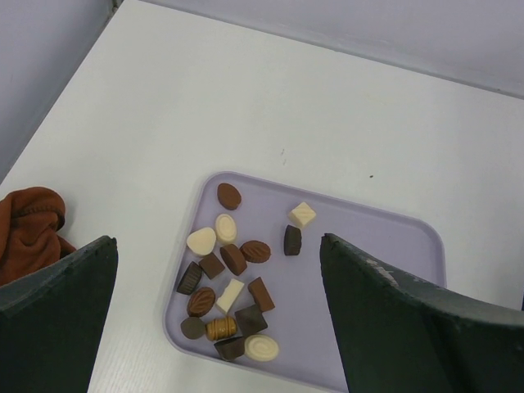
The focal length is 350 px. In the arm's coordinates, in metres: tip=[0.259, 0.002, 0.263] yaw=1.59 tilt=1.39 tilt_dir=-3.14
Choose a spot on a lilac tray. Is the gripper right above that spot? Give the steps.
Lilac tray: at (396, 237)
Where the gripper would land: (201, 330)
Gap right in the picture ≈ 0.242 m
Gap up in the picture ≈ 0.112 m
Picture right, in the arm's axes = (cos(yaw), sin(yaw)) = (cos(1.59), sin(1.59)) = (-0.019, 1.000)
Picture up, in the arm's axes = (-sin(yaw), cos(yaw)) = (-1.000, -0.019)
Move = gap right × picture right + gap up × picture up = 0.242 × (-0.019, 1.000) + 0.112 × (-1.000, -0.019) = (-0.117, 0.240) m
New position = tip + move = (0.259, 0.002) + (-0.117, 0.240) = (0.142, 0.242) m
Length of the move = √((-0.117)² + 0.240²) = 0.267 m
Lined up (within 0.02 m)? 0.267 ≥ 0.02, so no
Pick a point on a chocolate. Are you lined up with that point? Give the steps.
Chocolate: at (201, 302)
Where the gripper would land: (201, 330)
Gap right in the picture ≈ -0.001 m
Gap up in the picture ≈ 0.027 m
Picture right, in the arm's axes = (cos(yaw), sin(yaw)) = (cos(1.59), sin(1.59)) = (-0.019, 1.000)
Picture up, in the arm's axes = (-sin(yaw), cos(yaw)) = (-1.000, -0.019)
Move = gap right × picture right + gap up × picture up = -0.001 × (-0.019, 1.000) + 0.027 × (-1.000, -0.019) = (-0.027, -0.002) m
New position = tip + move = (0.259, 0.002) + (-0.027, -0.002) = (0.232, 0.000) m
Length of the move = √((-0.027)² + (-0.002)²) = 0.027 m
Lined up (within 0.02 m)? 0.027 ≥ 0.02, so no
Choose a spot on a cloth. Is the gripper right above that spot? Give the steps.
Cloth: at (6, 243)
Where the gripper would land: (201, 330)
Gap right in the picture ≈ -0.188 m
Gap up in the picture ≈ 0.068 m
Picture right, in the arm's axes = (cos(yaw), sin(yaw)) = (cos(1.59), sin(1.59)) = (-0.019, 1.000)
Picture up, in the arm's axes = (-sin(yaw), cos(yaw)) = (-1.000, -0.019)
Move = gap right × picture right + gap up × picture up = -0.188 × (-0.019, 1.000) + 0.068 × (-1.000, -0.019) = (-0.064, -0.189) m
New position = tip + move = (0.259, 0.002) + (-0.064, -0.189) = (0.195, -0.187) m
Length of the move = √((-0.064)² + (-0.189)²) = 0.200 m
Lined up (within 0.02 m)? 0.200 ≥ 0.02, so no
